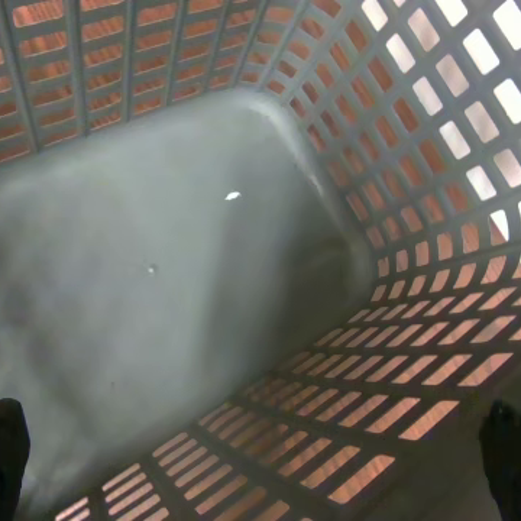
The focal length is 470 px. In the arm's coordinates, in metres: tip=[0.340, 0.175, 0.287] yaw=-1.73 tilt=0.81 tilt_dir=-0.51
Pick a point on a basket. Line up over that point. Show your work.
Basket: at (146, 261)
Going straight down, the gripper lands at: (122, 408)
Error right in the image ≈ 0.008 m
Error up in the image ≈ 0.107 m
Image right, in the arm's axes = (cos(yaw), sin(yaw)) = (cos(-1.73), sin(-1.73)) = (-0.159, -0.987)
Image up, in the arm's axes = (-sin(yaw), cos(yaw)) = (0.987, -0.159)
Move = error right × image right + error up × image up = 0.008 × (-0.159, -0.987) + 0.107 × (0.987, -0.159) = (0.104, -0.025) m
Target = tip + move = (0.340, 0.175) + (0.104, -0.025) = (0.444, 0.150) m
Distance to move = √(0.104² + (-0.025)²) = 0.107 m
Lined up before moving (within 0.02 m)? 0.107 ≥ 0.02, so no
